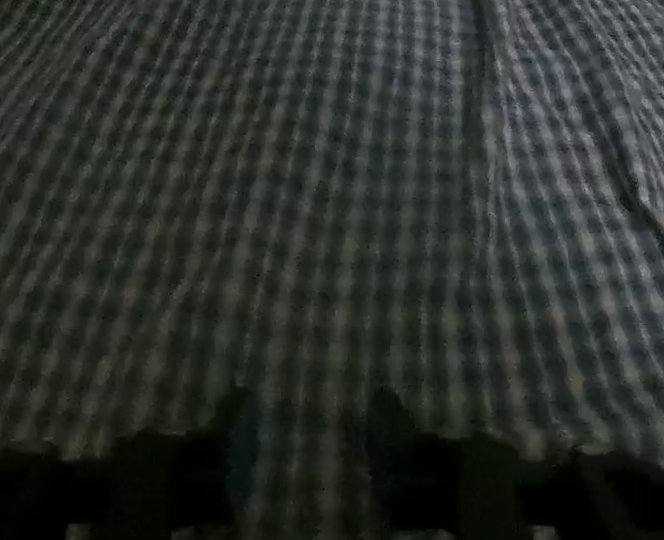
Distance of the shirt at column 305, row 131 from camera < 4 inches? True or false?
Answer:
False.
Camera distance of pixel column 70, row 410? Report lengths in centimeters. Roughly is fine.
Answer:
Maybe 16 centimeters.
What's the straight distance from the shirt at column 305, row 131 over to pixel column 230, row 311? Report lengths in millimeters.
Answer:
I get 78 millimeters.
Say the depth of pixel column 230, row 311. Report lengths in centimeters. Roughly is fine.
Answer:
I'd estimate 18 centimeters.
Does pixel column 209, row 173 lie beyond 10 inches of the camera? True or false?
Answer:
False.
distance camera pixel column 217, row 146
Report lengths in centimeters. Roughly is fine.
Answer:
Close to 22 centimeters.
